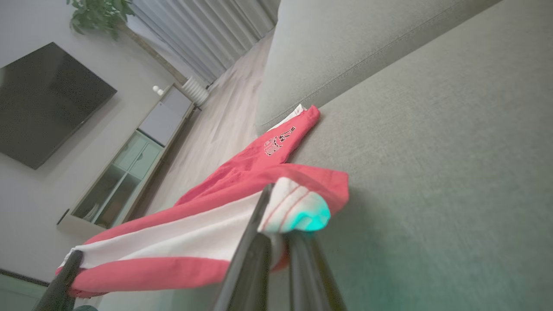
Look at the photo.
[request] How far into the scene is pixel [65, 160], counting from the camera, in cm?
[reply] approx. 182.6 centimeters
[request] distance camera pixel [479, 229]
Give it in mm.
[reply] approx. 116 millimeters
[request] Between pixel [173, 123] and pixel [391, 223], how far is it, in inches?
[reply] approx. 110.0 inches
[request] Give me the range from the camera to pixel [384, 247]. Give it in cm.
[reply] approx. 14.3 centimeters
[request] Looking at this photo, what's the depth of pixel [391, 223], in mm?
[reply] approx. 149 millimeters
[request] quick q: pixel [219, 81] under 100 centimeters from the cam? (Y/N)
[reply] N
